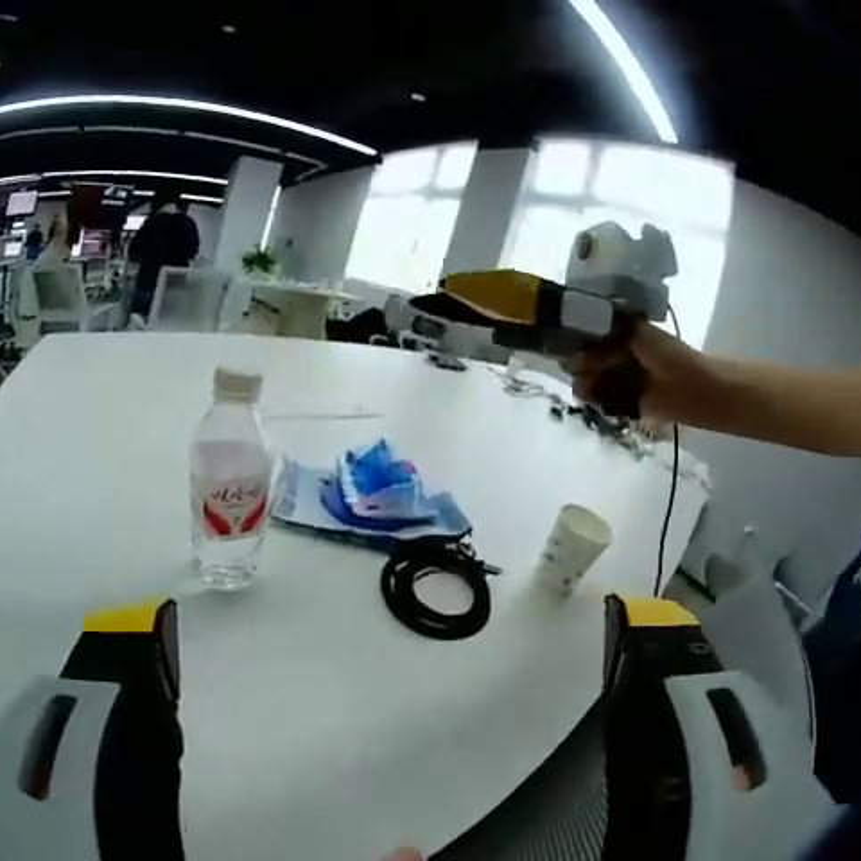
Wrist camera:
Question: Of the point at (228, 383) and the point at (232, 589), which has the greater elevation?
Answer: the point at (228, 383)

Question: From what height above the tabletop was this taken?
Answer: 25.0 cm

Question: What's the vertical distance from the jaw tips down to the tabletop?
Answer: 15.4 cm

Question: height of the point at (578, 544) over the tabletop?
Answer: 7.1 cm

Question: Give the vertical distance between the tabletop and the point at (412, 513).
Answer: 2.7 cm

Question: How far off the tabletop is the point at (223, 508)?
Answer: 9.1 cm

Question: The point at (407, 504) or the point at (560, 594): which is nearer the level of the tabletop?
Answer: the point at (560, 594)

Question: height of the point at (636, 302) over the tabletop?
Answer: 29.3 cm

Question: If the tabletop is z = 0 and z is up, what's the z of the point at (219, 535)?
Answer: 6.6 cm

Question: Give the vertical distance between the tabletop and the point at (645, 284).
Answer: 30.8 cm

